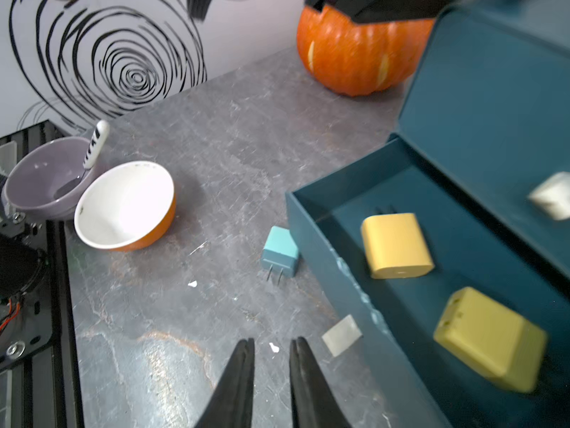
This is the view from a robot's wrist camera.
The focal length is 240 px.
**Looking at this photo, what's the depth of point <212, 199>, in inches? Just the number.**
13.5

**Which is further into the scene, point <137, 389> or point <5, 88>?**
point <5, 88>

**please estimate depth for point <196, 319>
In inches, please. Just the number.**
10.4

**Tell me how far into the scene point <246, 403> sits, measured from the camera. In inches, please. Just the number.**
2.7

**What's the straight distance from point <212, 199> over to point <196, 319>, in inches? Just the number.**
6.0

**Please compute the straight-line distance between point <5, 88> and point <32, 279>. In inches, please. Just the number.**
13.6

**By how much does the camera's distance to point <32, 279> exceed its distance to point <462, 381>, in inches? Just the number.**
4.0

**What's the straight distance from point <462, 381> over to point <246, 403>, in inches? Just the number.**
6.6

